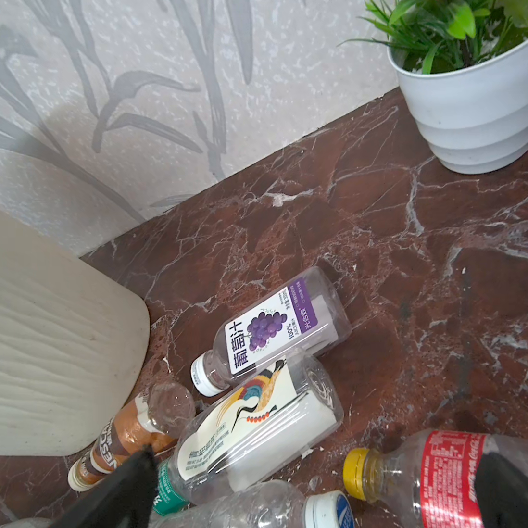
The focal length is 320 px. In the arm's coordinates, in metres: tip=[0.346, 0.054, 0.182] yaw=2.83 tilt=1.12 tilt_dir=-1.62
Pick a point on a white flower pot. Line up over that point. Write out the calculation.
White flower pot: pixel (478, 108)
Going straight down, the gripper lands at: (409, 487)
Error right in the image ≈ 0.099 m
Error up in the image ≈ 0.219 m
Image right, in the arm's axes = (cos(yaw), sin(yaw)) = (cos(2.83), sin(2.83)) = (-0.952, 0.307)
Image up, in the arm's axes = (-sin(yaw), cos(yaw)) = (-0.307, -0.952)
Move = error right × image right + error up × image up = 0.099 × (-0.952, 0.307) + 0.219 × (-0.307, -0.952) = (-0.161, -0.178) m
New position = tip + move = (0.346, 0.054) + (-0.161, -0.178) = (0.185, -0.124) m
Distance to move = √((-0.161)² + (-0.178)²) = 0.240 m
Lined up to begin with (within 0.02 m)? 0.240 ≥ 0.02, so no
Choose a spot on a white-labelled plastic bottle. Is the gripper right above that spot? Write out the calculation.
White-labelled plastic bottle: pixel (267, 527)
Going straight down, the gripper lands at: (409, 487)
Error right in the image ≈ -0.095 m
Error up in the image ≈ -0.018 m
Image right, in the arm's axes = (cos(yaw), sin(yaw)) = (cos(2.83), sin(2.83)) = (-0.952, 0.307)
Image up, in the arm's axes = (-sin(yaw), cos(yaw)) = (-0.307, -0.952)
Move = error right × image right + error up × image up = -0.095 × (-0.952, 0.307) + (-0.018) × (-0.307, -0.952) = (0.096, -0.012) m
New position = tip + move = (0.346, 0.054) + (0.096, -0.012) = (0.442, 0.042) m
Distance to move = √(0.096² + (-0.012)²) = 0.097 m
Lined up (within 0.02 m)? 0.097 ≥ 0.02, so no
